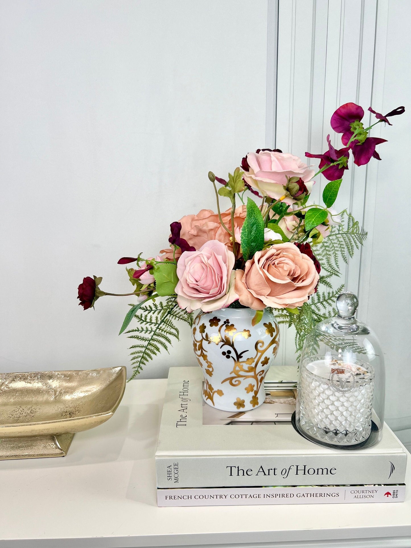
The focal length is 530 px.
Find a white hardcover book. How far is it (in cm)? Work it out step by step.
Location: (282, 495)
Edges: (156, 497), (404, 493)
Size in the image = sqrt((404 - 156)**2 + (497 - 493)**2) = 248 px
Actual size ~ 26.3 cm
Depth = focal length * actual size / size in the image = 530 * 26.3 / 248 = 56.2 cm
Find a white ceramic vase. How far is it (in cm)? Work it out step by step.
Location: (234, 356)
Edges: (234, 309), (234, 411)
Size in the image = 411 - 309 = 102 px
Actual size ~ 12.0 cm
Depth = focal length * actual size / size in the image = 530 * 12.0 / 102 = 62.4 cm
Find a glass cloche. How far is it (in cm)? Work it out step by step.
Location: (341, 382)
Edges: (340, 448), (344, 293)
Size in the image = sqrt((344 - 340)**2 + (448 - 293)**2) = 155 px
Actual size ~ 17.5 cm
Depth = focal length * actual size / size in the image = 530 * 17.5 / 155 = 59.8 cm
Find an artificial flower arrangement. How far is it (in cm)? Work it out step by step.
Location: (251, 247)
Edges: (131, 337), (403, 111)
Size in the image = sqrt((403 - 131)**2 + (337 - 111)**2) = 354 px
Actual size ~ 40.8 cm
Depth = focal length * actual size / size in the image = 530 * 40.8 / 354 = 61.1 cm
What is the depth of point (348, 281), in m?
0.837
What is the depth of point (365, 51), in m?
0.768
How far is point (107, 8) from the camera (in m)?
0.736
